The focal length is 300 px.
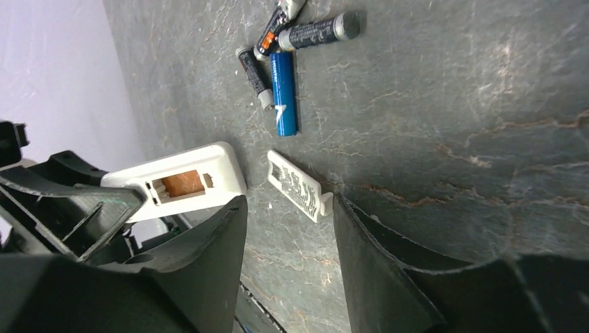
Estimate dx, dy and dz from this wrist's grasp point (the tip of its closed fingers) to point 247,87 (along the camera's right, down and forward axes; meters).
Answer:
(-0.029, -0.070, 0.049)

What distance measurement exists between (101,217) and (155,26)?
0.211 meters

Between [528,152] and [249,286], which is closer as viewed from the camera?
[528,152]

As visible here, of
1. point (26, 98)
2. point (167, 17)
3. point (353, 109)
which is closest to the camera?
point (353, 109)

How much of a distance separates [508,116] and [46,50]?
2.455ft

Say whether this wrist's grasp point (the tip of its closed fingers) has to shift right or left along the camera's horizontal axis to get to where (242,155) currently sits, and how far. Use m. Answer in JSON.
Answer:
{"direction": "left", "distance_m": 0.038}

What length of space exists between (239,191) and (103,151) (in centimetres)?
57.1

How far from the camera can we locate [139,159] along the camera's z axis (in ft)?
2.326

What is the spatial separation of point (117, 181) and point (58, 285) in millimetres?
250

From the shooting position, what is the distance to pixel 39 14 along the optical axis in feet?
1.806

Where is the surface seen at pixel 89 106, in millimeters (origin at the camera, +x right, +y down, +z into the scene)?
(-428, -128, 627)

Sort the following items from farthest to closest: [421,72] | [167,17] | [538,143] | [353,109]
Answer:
[167,17]
[353,109]
[421,72]
[538,143]

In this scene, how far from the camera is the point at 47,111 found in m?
0.590

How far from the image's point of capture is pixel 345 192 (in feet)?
0.484

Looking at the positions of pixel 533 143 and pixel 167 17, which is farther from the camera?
pixel 167 17

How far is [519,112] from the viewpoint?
8.1 cm

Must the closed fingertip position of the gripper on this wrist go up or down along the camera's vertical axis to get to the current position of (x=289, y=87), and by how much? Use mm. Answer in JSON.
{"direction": "up", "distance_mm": 58}

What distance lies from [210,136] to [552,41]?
0.825 ft

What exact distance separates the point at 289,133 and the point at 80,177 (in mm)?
239

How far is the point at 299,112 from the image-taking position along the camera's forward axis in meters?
0.160

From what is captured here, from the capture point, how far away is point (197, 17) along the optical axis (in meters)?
0.233

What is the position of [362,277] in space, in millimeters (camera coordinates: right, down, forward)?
(22, 34, 92)

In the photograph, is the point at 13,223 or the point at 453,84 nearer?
the point at 453,84

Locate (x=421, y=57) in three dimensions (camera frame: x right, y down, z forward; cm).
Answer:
(4.3, -3.6, 9.8)

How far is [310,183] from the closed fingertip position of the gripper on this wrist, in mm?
16

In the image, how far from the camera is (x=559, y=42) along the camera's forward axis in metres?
0.071

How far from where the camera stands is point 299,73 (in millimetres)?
151
